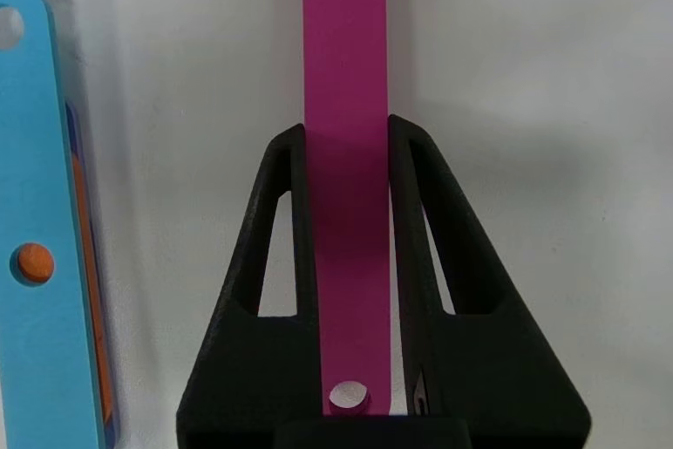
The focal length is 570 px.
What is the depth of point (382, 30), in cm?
12.0
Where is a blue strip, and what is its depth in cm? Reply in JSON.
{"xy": [19, 211], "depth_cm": 12.0}
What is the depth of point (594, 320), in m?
0.13
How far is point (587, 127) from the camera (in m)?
0.13
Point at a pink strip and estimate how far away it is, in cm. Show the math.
Position in the image: (345, 44)
Edge pixels: (305, 130), (387, 129)
Size in pixels = sqrt((387 - 305)^2 + (130 - 129)^2) = 82 px
Physical size ≈ 1.7 cm
Distance = focal length * physical size / size in pixels = 570 * 1.7 / 82 = 11.8 cm
